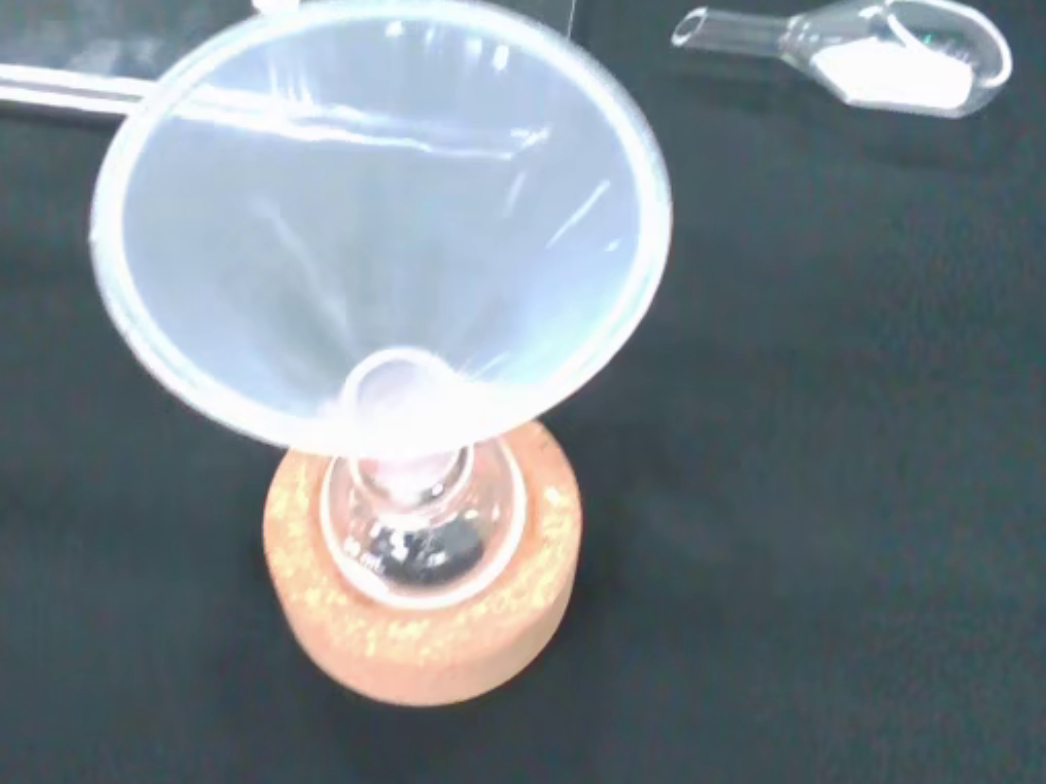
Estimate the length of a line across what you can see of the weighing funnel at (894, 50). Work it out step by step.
Real span ≈ 10.8 cm
Edge pixels: (679, 26), (1012, 64)
Apparent span = sqrt((1012 - 679)^2 + (64 - 26)^2) = 335 px
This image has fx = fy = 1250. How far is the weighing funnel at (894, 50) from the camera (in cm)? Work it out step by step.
Depth = focal length * real span / apparent span = 1250 * 10.8 / 335 = 40.3 cm
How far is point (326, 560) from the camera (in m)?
0.29
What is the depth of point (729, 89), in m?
0.42
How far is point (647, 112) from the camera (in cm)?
41.5
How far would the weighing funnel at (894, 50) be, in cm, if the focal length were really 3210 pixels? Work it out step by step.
Depth = focal length * real span / apparent span = 3210 * 10.8 / 335 = 103.5 cm
